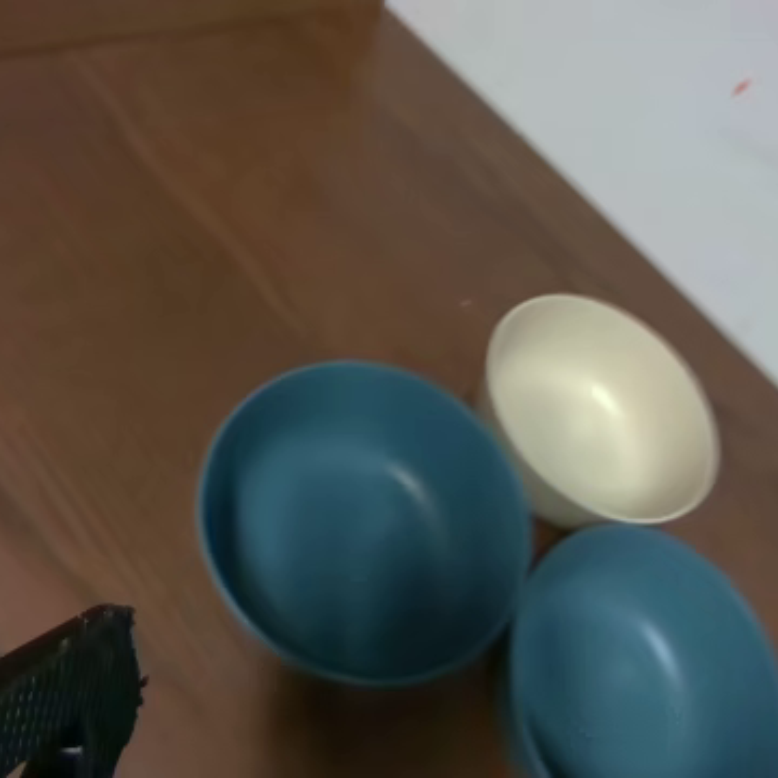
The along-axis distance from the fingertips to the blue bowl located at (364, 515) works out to 0.26 m.
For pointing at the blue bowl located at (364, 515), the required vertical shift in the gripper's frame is down.
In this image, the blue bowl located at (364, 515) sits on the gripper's left.
